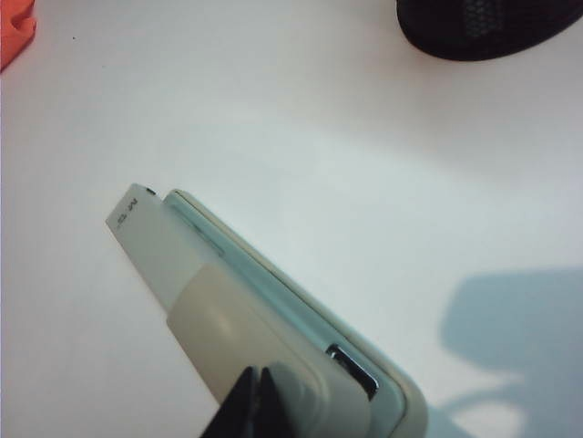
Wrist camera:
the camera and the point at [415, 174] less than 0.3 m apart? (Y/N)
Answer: Y.
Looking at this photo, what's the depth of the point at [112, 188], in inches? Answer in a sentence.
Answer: The camera sees the point at [112, 188] at a depth of 9.9 in.
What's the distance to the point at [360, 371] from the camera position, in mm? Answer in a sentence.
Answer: From where the picture was taken, the point at [360, 371] is about 131 mm away.
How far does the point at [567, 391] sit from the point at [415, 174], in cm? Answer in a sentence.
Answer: Taking depth into account, the point at [415, 174] and the point at [567, 391] are 8.1 cm apart.
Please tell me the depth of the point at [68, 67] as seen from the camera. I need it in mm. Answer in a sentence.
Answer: The camera sees the point at [68, 67] at a depth of 352 mm.
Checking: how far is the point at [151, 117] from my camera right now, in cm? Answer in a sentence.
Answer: From where the picture was taken, the point at [151, 117] is about 25.9 cm away.
